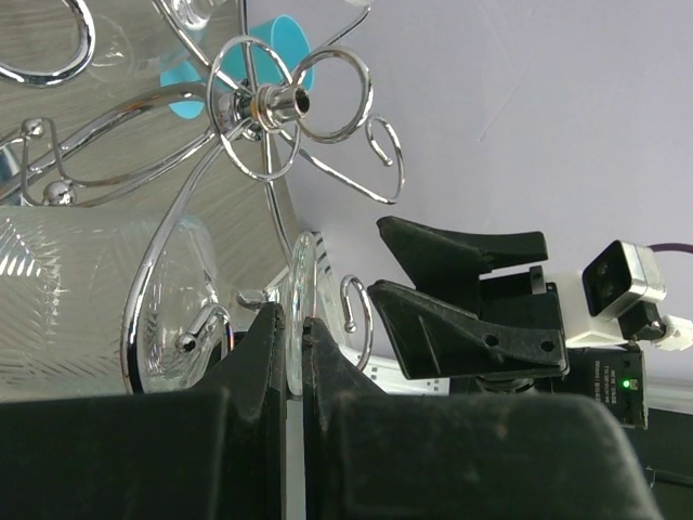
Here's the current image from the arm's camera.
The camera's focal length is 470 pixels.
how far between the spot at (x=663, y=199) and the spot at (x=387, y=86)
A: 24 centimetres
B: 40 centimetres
B
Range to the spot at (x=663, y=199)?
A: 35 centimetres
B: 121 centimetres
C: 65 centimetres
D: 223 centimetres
C
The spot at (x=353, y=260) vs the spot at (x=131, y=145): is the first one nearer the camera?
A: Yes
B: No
B
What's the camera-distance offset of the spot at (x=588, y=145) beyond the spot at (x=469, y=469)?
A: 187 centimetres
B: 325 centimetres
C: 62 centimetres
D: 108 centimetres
C
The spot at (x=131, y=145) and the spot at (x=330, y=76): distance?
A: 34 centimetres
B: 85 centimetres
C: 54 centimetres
A
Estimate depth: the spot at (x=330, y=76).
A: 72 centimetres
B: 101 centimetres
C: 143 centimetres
A
